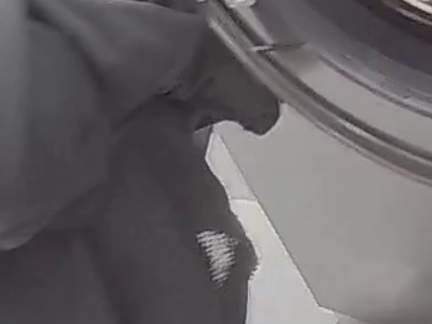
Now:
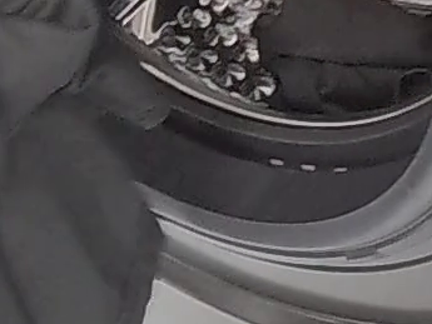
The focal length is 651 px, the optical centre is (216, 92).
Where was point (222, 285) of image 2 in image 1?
out of view
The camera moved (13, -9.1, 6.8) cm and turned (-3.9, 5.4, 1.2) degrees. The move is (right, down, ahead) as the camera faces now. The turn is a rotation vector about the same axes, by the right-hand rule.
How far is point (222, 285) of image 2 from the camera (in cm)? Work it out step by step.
In image 1: out of view, so can't triangulate
Depth by eye ≈ 38.5 cm
